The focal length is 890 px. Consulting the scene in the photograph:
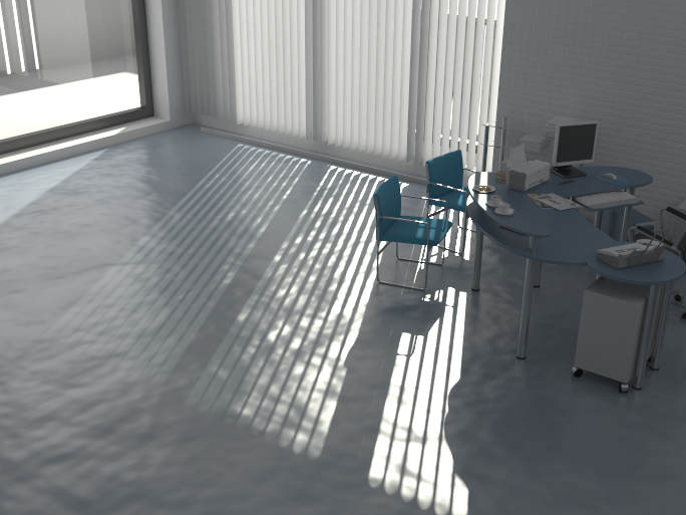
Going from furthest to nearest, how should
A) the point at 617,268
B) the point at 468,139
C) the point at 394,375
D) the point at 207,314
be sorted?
1. the point at 468,139
2. the point at 207,314
3. the point at 394,375
4. the point at 617,268

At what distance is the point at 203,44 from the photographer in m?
10.3

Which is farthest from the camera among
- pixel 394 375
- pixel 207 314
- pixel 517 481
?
pixel 207 314

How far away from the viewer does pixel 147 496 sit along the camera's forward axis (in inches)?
176

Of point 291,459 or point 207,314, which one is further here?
point 207,314

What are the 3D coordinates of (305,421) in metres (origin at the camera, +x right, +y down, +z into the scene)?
(-0.21, 0.93, 5.07)

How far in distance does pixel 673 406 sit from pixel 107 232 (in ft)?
15.8

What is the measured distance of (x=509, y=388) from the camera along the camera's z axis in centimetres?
540

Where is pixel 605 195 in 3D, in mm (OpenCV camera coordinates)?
(1969, -468, 6575)

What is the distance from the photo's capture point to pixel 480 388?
540cm

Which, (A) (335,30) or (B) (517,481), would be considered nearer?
(B) (517,481)

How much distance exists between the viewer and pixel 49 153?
9467 millimetres

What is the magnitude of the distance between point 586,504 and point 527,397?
3.34ft

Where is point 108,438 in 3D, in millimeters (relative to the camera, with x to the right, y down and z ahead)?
(-1272, 986, 4924)

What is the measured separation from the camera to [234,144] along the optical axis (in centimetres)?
1021

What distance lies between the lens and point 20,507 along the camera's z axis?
4390 mm

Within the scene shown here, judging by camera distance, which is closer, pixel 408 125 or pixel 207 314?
pixel 207 314

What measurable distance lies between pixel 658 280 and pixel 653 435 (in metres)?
0.89

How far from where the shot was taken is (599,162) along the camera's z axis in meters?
7.83

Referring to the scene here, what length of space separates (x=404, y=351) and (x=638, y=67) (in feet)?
11.2

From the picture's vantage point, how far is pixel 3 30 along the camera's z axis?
9106 mm

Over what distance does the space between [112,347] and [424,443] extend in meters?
2.21

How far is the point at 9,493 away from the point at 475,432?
8.03ft
